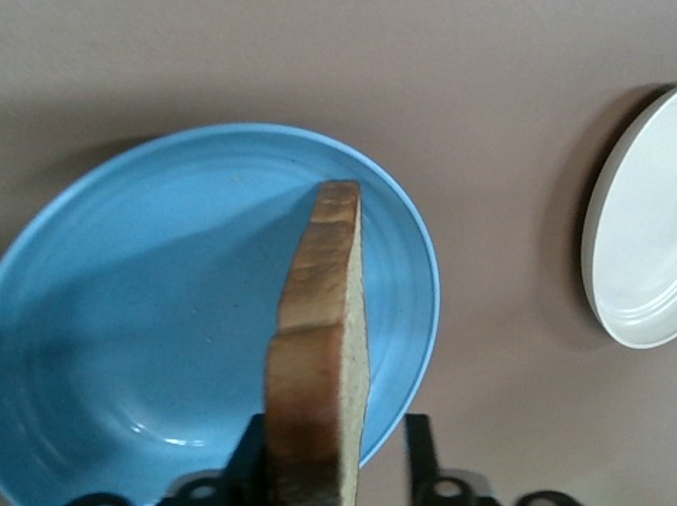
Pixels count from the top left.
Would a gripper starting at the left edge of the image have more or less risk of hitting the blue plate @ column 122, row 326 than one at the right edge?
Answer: more
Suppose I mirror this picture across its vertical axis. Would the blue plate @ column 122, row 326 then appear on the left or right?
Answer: right
